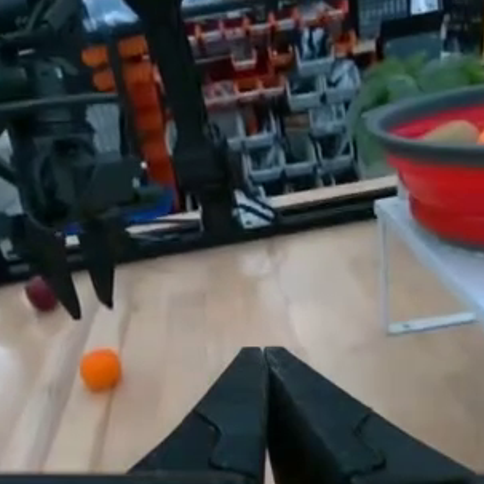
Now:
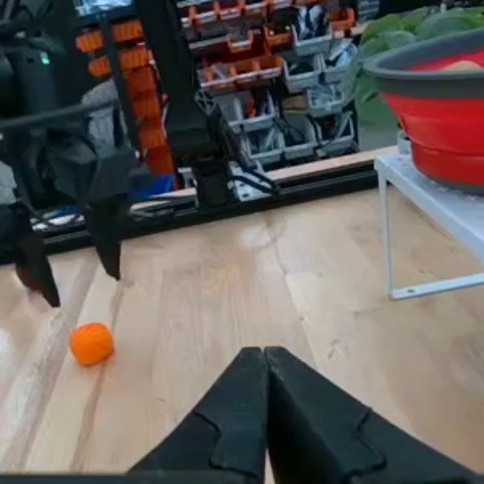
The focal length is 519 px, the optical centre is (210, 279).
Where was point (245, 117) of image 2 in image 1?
[246, 134]
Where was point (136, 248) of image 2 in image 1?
[142, 271]
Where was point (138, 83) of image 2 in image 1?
[141, 98]
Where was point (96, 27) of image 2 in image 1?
[102, 43]
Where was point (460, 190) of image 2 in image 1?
[453, 245]
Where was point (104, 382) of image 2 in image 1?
[113, 408]
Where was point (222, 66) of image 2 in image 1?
[226, 83]
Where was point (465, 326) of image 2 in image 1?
[457, 364]
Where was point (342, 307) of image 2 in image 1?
[341, 340]
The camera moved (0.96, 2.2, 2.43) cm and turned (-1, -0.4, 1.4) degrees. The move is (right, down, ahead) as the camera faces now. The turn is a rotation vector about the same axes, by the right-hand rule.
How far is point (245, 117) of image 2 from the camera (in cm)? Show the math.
Same point in image 1: (246, 134)
Lens distortion: small
Without the rotation = (246, 134) rotated by (1, 0.4, -1.4) degrees = (246, 123)
Shift in y = 123 - 117 = 6 px, too small to triangulate
Estimated depth ≈ 232.6 cm
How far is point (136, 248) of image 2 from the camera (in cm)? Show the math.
Same point in image 1: (142, 271)
Lens distortion: small
Without the rotation = (142, 271) rotated by (1, 0.4, -1.4) degrees = (145, 264)
Shift in y = 264 - 248 = 16 px
Pixels from centre = 264 - 279 = -15 px
Depth = (focal length × move down - pixels from centre × move ahead) / shift = (519 × 2.2 - (-15) × 2.43) / 16 = (1141.8 - (-36.45)) / 16 = 1178.25 / 16 = 73.6 cm
